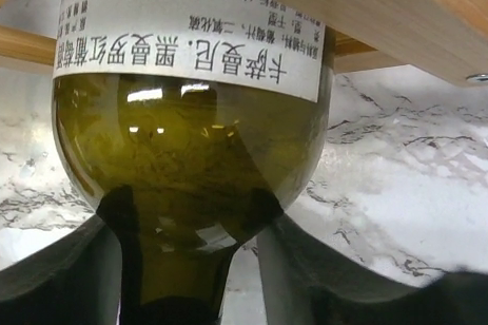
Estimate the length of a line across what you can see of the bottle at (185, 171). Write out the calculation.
True size ≈ 6.3 cm
Opposite edges: (61, 158), (305, 184)
Apparent size = √((305 − 61)² + (184 − 158)²) = 245 px
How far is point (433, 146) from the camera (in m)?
0.187
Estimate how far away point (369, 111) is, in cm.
19.1
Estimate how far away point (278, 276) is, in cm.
9.6
